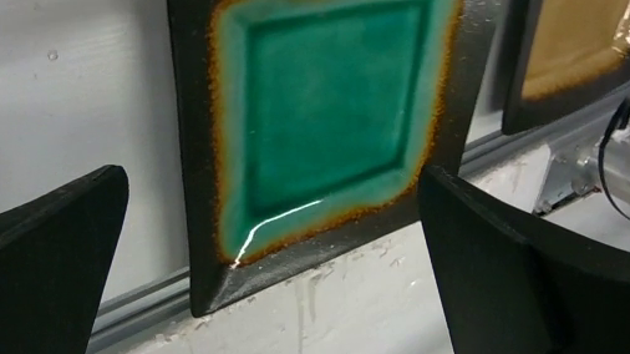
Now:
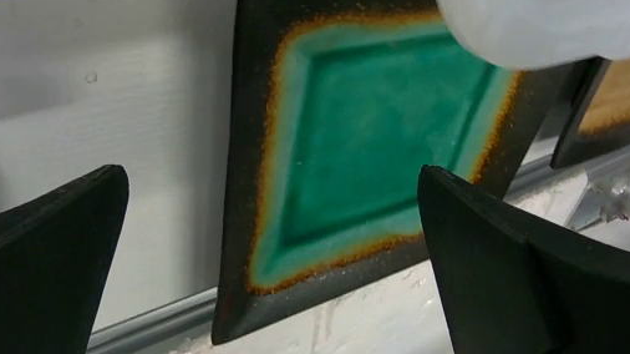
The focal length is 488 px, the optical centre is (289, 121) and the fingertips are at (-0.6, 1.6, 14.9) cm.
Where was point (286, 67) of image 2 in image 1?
[223, 35]
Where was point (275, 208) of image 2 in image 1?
[236, 177]
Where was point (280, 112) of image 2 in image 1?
[224, 78]
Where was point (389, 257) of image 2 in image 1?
[357, 228]
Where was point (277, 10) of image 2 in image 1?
out of view
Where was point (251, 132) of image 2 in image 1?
[197, 94]
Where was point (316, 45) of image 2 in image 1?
[250, 16]
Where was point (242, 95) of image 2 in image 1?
[182, 57]
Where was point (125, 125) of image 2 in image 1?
[88, 98]
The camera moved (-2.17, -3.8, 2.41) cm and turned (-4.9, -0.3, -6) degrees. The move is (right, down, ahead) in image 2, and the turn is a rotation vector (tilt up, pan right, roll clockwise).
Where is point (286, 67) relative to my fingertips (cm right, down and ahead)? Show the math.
In image 1: (223, 35)
Lens distortion: small
Without the rotation = (223, 35) rotated by (4.9, 0.3, 6) degrees = (236, -15)
Parallax in y = -15 - 67 = -82 px
Pixels from centre = -15 - 121 = -136 px
Depth = (focal length × move down - pixels from centre × move ahead) / parallax = (488 × (-3.8) - (-136) × 2.41) / (-82) = (-1854.4 - (-327.76)) / (-82) = -1526.64 / (-82) = 18.6 cm
Right of the camera = (x - centre x) × depth / focal length = (286 - 289) × 18.6 / 488 = -0.1 cm
Down from the camera = (y - centre y) × depth / focal length = (67 - 121) × 18.6 / 488 = -2.1 cm
From the fingertips = (right, down, depth) - fingertips = (-0.1, -2.1, 18.6) - (-0.6, 1.6, 14.9) = (0.5, -3.7, 3.7) cm
Is that point where the fingertips would close? no
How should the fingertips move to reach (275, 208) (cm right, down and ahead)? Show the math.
In image 1: (236, 177)
Lens distortion: small
Without the rotation = (236, 177) rotated by (4.9, 0.3, 6) degrees = (236, 129)
Parallax in y = 129 - 208 = -79 px
Pixels from centre = 129 - 121 = 8 px
Depth = (focal length × move down - pixels from centre × move ahead) / parallax = (488 × (-3.8) - 8 × 2.41) / (-79) = (-1854.4 - 19.28) / (-79) = -1873.68 / (-79) = 23.7 cm
Right of the camera = (x - centre x) × depth / focal length = (275 - 289) × 23.7 / 488 = -0.7 cm
Down from the camera = (y - centre y) × depth / focal length = (208 - 121) × 23.7 / 488 = 4.2 cm
From the fingertips = (right, down, depth) - fingertips = (-0.7, 4.2, 23.7) - (-0.6, 1.6, 14.9) = (-0.1, 2.6, 8.8) cm
Is that point where the fingertips would close? no
